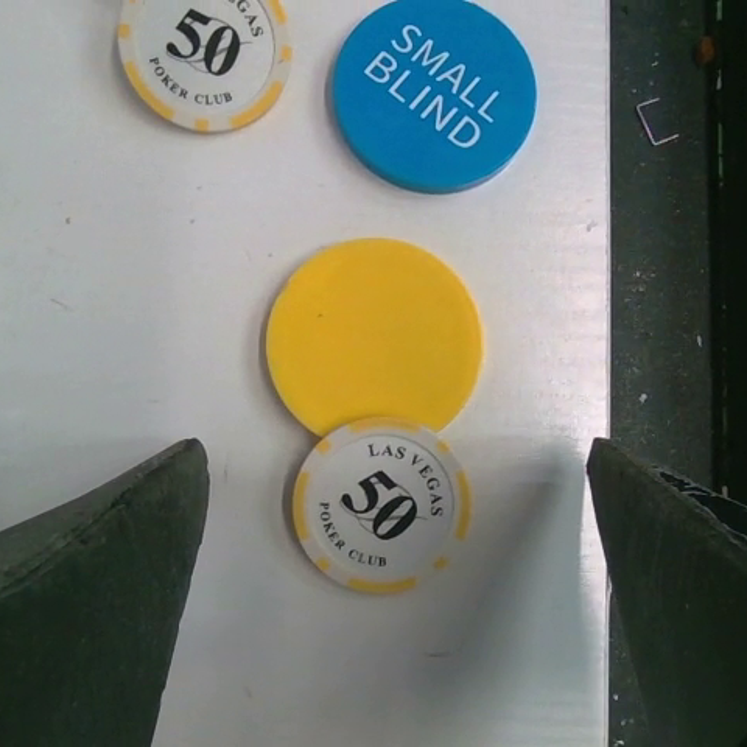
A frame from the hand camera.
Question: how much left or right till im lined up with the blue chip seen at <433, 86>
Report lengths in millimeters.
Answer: 8 mm right

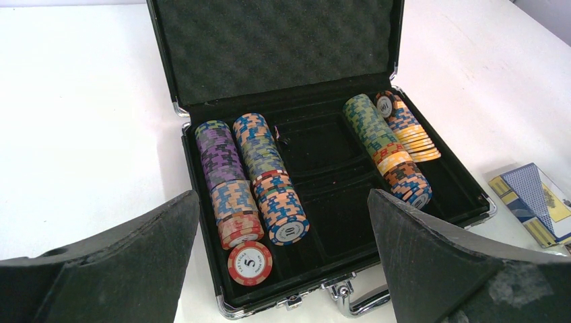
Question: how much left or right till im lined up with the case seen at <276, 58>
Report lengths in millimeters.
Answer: 10 mm left

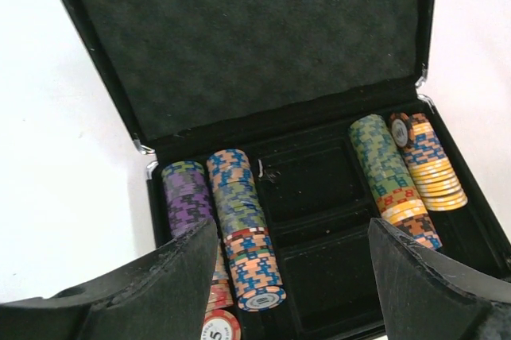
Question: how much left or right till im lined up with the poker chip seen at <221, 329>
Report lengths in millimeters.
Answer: 61 mm left

